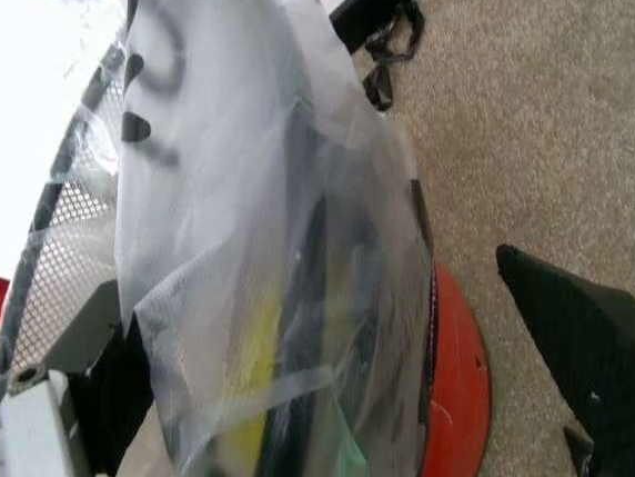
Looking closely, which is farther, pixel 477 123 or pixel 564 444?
pixel 477 123

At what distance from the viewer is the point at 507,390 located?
0.277 m

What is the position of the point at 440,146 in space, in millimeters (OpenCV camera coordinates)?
(122, -68, 362)

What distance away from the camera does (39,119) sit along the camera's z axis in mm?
463

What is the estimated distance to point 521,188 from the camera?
0.308 metres

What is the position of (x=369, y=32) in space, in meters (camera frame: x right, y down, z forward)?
(0.062, -0.187, 0.442)

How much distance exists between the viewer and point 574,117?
296mm

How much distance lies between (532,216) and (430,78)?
0.155 m

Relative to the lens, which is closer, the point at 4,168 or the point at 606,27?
the point at 606,27

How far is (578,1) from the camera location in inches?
12.43

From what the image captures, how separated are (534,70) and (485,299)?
16.0 cm

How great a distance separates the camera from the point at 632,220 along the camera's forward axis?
258mm

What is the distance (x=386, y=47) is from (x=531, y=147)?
190 millimetres

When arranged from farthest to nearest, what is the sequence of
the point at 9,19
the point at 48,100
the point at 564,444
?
the point at 48,100
the point at 9,19
the point at 564,444

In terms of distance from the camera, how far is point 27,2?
36.5 cm

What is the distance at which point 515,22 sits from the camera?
1.132 feet

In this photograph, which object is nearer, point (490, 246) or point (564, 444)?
point (564, 444)

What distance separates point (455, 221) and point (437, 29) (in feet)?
0.555

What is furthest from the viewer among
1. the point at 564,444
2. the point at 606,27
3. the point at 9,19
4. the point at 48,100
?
the point at 48,100

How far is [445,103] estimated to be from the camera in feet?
1.210

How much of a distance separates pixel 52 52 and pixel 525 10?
1.650ft

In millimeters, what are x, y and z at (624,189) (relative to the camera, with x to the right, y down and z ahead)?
(222, -26, 265)

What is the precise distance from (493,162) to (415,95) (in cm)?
10.6
